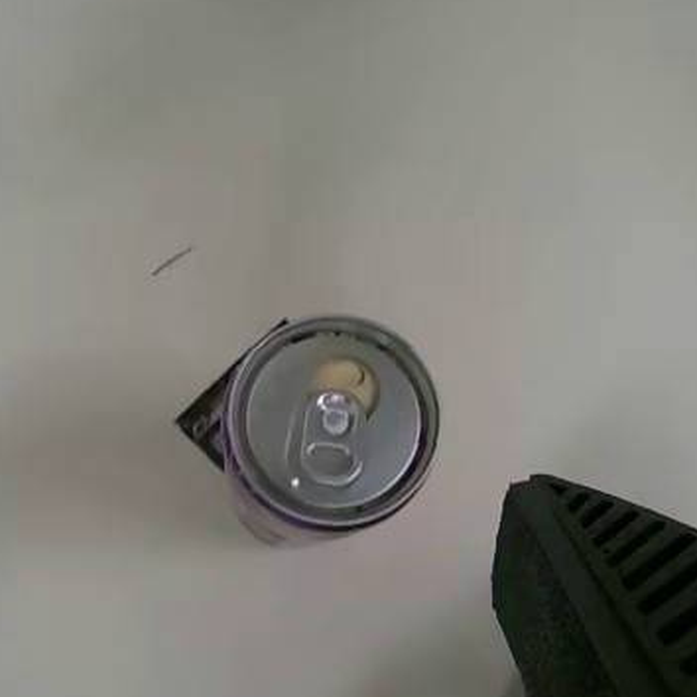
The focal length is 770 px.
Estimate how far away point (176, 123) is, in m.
0.371
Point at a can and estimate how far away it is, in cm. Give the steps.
Location: (333, 408)
Opposite edges: (321, 318), (340, 534)
Size in pixels = sqrt((340 - 321)^2 + (534 - 318)^2) = 217 px
Physical size ≈ 5.6 cm
Distance = focal length * physical size / size in pixels = 770 * 5.6 / 217 = 19.9 cm
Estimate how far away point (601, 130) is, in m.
0.381
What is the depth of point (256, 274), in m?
0.360
